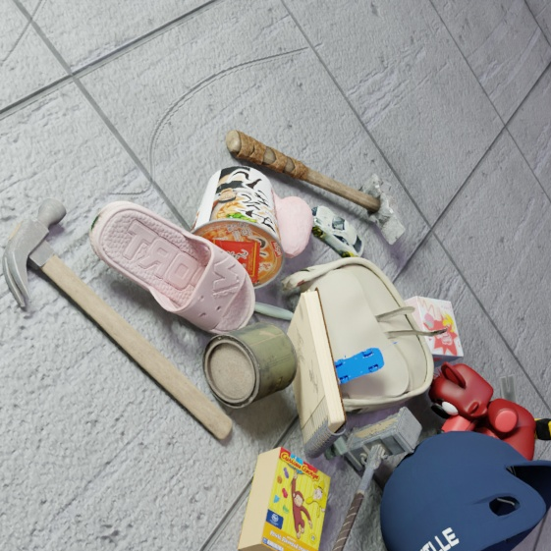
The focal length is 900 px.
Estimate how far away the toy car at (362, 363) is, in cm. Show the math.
Opposite edges: (335, 373), (383, 355)
Real size ≈ 6.9 cm
Size in the image = √((383 − 335)² + (373 − 355)²) = 51 px
Depth = focal length × real size / size in the image = 900 × 6.9 / 51 = 121.8 cm
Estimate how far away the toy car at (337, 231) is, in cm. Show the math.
Opposite edges: (312, 213), (363, 252)
Real size ≈ 9.6 cm
Size in the image = √((363 − 312)² + (252 − 213)²) = 64 px
Depth = focal length × real size / size in the image = 900 × 9.6 / 64 = 135.0 cm
